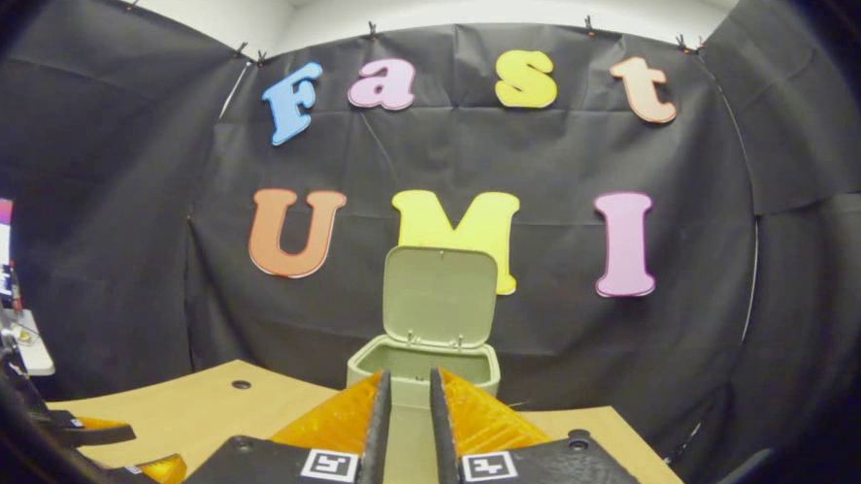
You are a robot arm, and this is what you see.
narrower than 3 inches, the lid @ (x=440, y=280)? Nope.
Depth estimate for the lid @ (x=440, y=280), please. It's roughly 52.1 centimeters from the lens.
